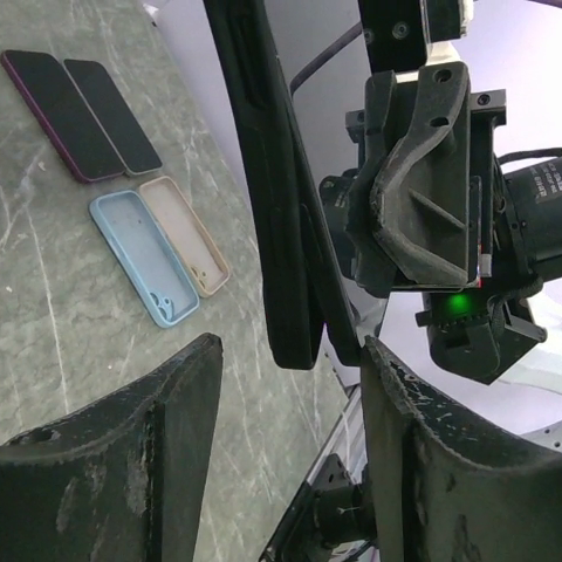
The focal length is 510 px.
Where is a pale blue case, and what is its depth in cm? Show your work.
Position in the image: (135, 237)
Edges: (109, 194), (183, 318)
Span in pixels = √((183 - 109)² + (318 - 194)²) = 144 px
Actual span ≈ 15.5 cm
Distance = focal length · actual span / span in pixels = 510 · 15.5 / 144 = 54.9 cm
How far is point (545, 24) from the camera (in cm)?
65.3
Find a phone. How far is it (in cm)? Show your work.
Position in the image: (38, 75)
Edges: (23, 50), (105, 178)
Span in pixels = √((105 - 23)² + (178 - 50)²) = 152 px
Actual span ≈ 14.9 cm
Distance = focal length · actual span / span in pixels = 510 · 14.9 / 152 = 50.0 cm
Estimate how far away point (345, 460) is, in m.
0.745
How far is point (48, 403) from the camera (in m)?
0.397
